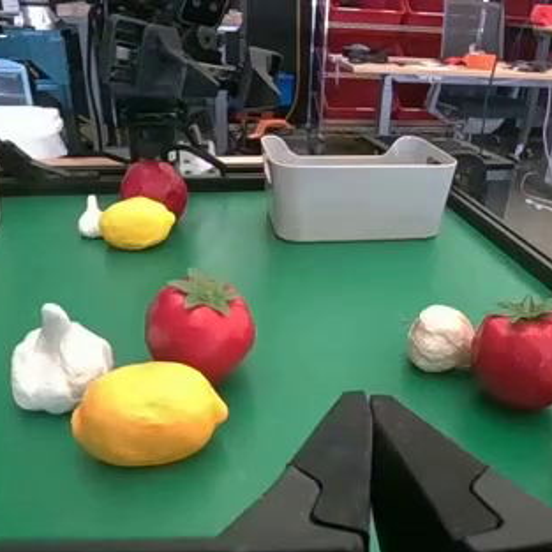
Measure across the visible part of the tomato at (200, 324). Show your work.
Physical size ~ 6.8 cm
Endpoints: (150, 304), (251, 346)
Apparent size = sqrt((251 - 150)**2 + (346 - 304)**2) = 109 px
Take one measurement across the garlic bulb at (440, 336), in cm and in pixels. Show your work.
Physical size ~ 4.4 cm
Endpoints: (440, 305), (440, 371)
Apparent size = 371 - 305 = 66 px
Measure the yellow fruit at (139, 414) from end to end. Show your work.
Physical size ~ 7.9 cm
Endpoints: (73, 419), (226, 408)
Apparent size = sqrt((226 - 73)**2 + (419 - 408)**2) = 153 px
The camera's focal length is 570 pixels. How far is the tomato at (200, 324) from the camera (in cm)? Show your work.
Depth = focal length * physical size / apparent size = 570 * 6.8 / 109 = 35.6 cm
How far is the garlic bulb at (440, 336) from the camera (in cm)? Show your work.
Depth = focal length * physical size / apparent size = 570 * 4.4 / 66 = 38.0 cm
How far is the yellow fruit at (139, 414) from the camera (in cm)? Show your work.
Depth = focal length * physical size / apparent size = 570 * 7.9 / 153 = 29.4 cm
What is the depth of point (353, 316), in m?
0.465
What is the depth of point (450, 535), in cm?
6.1
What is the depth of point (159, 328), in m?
0.347
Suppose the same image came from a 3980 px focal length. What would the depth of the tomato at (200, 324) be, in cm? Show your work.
Depth = focal length * physical size / apparent size = 3980 * 6.8 / 109 = 248.3 cm
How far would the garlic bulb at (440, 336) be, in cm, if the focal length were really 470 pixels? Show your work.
Depth = focal length * physical size / apparent size = 470 * 4.4 / 66 = 31.3 cm
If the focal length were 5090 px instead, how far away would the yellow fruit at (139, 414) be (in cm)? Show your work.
Depth = focal length * physical size / apparent size = 5090 * 7.9 / 153 = 262.8 cm
